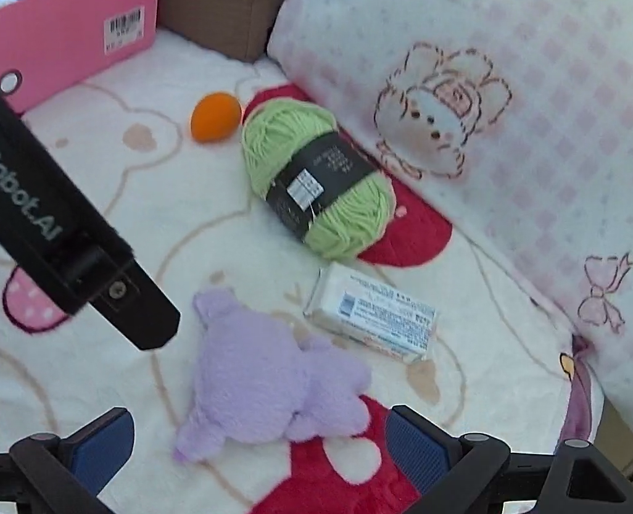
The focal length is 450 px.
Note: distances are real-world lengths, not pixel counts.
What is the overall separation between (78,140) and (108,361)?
20.0 centimetres

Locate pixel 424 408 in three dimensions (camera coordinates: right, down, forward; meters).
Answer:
(0.074, 0.098, 0.289)

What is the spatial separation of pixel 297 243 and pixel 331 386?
0.406ft

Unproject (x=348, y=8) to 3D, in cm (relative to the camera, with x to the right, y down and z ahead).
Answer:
(3.5, -22.3, 37.0)

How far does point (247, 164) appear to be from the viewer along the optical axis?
33.0 cm

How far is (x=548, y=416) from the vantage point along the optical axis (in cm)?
31.3

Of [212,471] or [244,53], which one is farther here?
[244,53]

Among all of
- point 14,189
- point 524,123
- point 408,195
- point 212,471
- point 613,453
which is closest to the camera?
point 14,189

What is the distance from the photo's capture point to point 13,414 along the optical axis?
0.196m

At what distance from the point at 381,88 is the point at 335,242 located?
16.8 centimetres

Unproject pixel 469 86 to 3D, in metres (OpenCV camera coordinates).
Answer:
(0.129, -0.143, 0.350)

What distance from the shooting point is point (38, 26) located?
289mm

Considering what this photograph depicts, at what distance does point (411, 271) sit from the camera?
1.175 feet

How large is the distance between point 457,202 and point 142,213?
265 millimetres

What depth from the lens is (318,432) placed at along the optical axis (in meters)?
0.241

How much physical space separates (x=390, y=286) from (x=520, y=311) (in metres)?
0.142

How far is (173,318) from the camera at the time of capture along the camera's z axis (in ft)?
0.480

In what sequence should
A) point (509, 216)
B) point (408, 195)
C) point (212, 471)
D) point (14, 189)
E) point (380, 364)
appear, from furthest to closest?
1. point (408, 195)
2. point (509, 216)
3. point (380, 364)
4. point (212, 471)
5. point (14, 189)

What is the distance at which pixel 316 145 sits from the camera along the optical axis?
30.6 centimetres

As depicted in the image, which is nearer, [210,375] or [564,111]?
[210,375]

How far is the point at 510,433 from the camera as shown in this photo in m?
0.295

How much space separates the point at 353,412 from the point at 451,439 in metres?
0.150

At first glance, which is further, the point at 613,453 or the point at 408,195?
the point at 613,453
